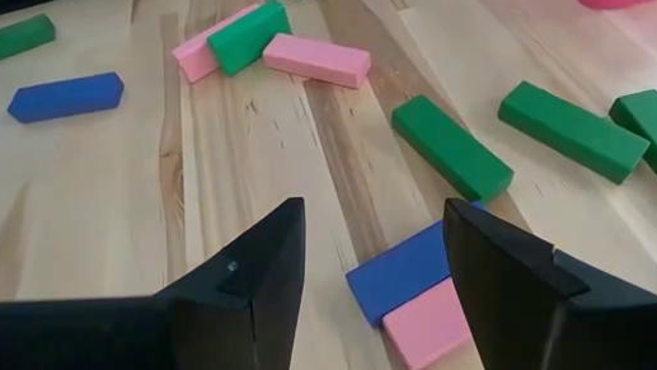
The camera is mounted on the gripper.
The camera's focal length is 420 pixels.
Considering the blue block at (85, 94) and the green block at (474, 171), the object farther from the gripper's fingertips is the blue block.
In the image, the pink block at (319, 60) is, relative to the blue block at (85, 94), on the right.
Vertical direction in the photo, the pink block at (319, 60) to the green block at (474, 171): down.
